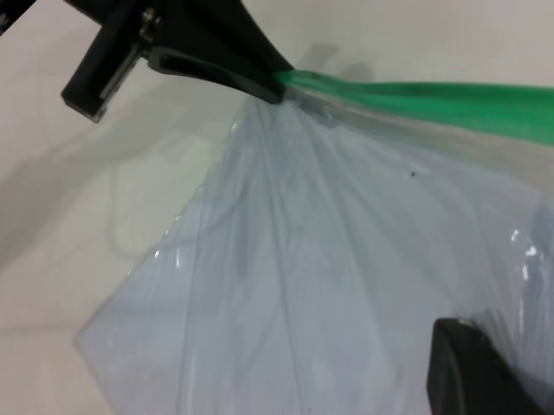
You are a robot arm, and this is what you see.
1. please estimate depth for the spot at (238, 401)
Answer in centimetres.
26.3 cm
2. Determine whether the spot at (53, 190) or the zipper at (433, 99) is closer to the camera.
The zipper at (433, 99)
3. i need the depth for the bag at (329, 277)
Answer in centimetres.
25.9 cm
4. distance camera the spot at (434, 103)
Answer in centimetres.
26.8 cm
